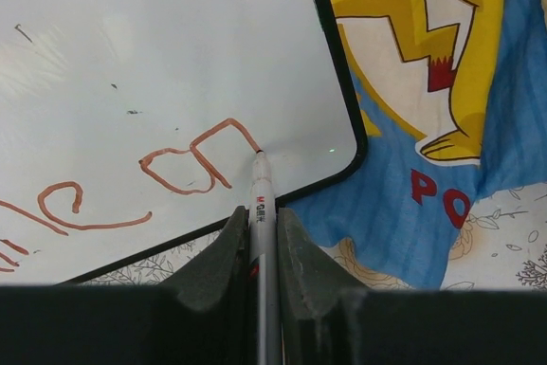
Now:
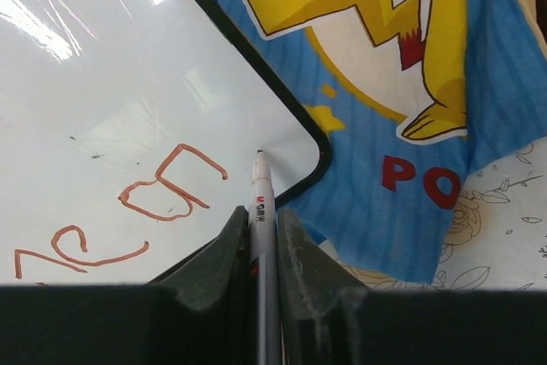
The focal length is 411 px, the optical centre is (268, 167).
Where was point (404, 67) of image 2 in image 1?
[430, 89]
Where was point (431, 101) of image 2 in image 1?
[454, 128]
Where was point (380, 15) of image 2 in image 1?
[412, 34]
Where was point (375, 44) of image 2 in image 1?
[404, 60]
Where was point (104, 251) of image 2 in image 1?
[98, 215]
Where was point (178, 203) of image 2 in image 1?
[201, 178]
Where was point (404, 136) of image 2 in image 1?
[422, 153]
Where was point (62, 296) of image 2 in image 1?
on the gripper
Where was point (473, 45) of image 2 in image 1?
[497, 87]
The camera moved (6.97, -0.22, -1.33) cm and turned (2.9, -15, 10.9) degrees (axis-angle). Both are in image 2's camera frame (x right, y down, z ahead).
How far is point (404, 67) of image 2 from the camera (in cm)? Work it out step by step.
Match in image 1: (430, 89)
Lens distortion: small
With the camera's turn undone = (430, 89) rotated by (-2.9, 15, -10.9) degrees = (549, 56)
Disparity in x = 549 - 404 = 145 px
Pixels from centre = 549 - 268 = 281 px
Depth = (focal length * move right - pixels from centre * move ahead) / disparity = (411 * 6.97 - 281 * (-1.33)) / 145 = (2864.67 - (-373.73)) / 145 = 3238.4 / 145 = 22.3 cm
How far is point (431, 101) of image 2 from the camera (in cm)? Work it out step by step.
Match in image 1: (454, 128)
Lens distortion: small
With the camera's turn undone = (454, 128) rotated by (-2.9, 15, -10.9) degrees = (591, 92)
Disparity in x = 591 - 431 = 160 px
Pixels from centre = 591 - 268 = 323 px
Depth = (focal length * move right - pixels from centre * move ahead) / disparity = (411 * 6.97 - 323 * (-1.33)) / 160 = (2864.67 - (-429.59)) / 160 = 3294.26 / 160 = 20.6 cm
